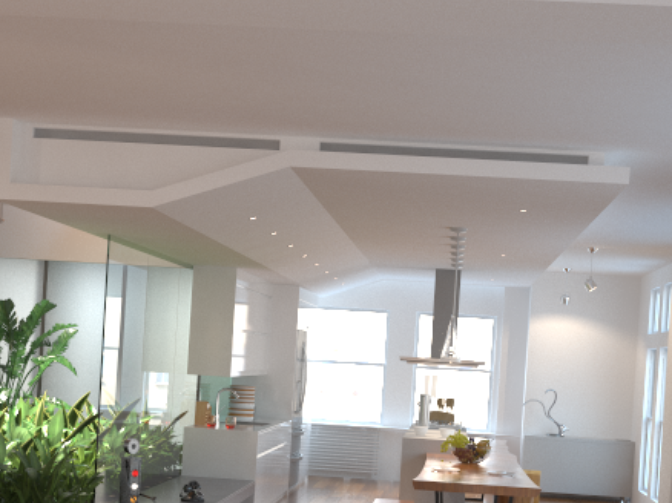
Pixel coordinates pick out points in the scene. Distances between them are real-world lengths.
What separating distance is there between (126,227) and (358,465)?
29.1 ft

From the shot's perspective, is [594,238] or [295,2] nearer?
[295,2]

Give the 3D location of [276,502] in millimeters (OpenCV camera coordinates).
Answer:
(-605, 2561, 13751)

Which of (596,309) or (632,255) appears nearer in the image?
(632,255)

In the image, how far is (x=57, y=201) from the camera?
294 inches

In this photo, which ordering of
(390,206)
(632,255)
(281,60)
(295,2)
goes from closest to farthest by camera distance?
1. (295,2)
2. (281,60)
3. (390,206)
4. (632,255)

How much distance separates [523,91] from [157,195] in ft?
7.75

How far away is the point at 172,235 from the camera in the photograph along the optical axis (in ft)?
30.1

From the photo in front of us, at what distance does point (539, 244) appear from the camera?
36.0 feet

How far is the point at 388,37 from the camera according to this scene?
201 inches

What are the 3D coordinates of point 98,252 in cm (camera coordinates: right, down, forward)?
(-224, 2, 1296)

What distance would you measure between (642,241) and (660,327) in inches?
110

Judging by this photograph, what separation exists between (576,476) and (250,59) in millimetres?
11265

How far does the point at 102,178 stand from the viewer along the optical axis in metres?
7.59

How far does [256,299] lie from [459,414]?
4558mm

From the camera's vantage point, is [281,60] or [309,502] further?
[309,502]

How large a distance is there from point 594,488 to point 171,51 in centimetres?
1149

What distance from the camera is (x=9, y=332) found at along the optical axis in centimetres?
1203

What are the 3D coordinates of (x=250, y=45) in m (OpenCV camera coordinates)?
(-0.33, -0.79, 5.38)

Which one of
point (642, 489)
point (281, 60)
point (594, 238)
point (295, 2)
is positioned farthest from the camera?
point (642, 489)

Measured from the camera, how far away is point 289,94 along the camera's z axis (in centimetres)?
632

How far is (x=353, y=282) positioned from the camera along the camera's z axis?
53.4 feet

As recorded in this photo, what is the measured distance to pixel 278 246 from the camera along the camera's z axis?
420 inches
